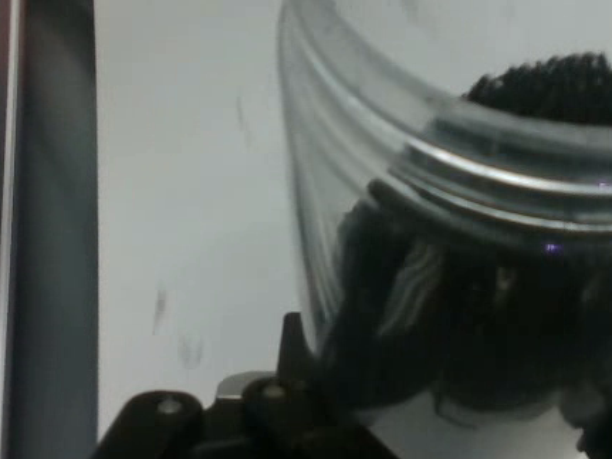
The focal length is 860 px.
depth reading for pixel (159, 63): 56 centimetres
depth reading for pixel (288, 279): 46 centimetres
pixel (67, 176) depth value: 87 centimetres
range offset pixel (53, 30) behind pixel (102, 37): 33 centimetres
pixel (154, 387) distance from lens: 46 centimetres
depth at pixel (142, 260): 50 centimetres
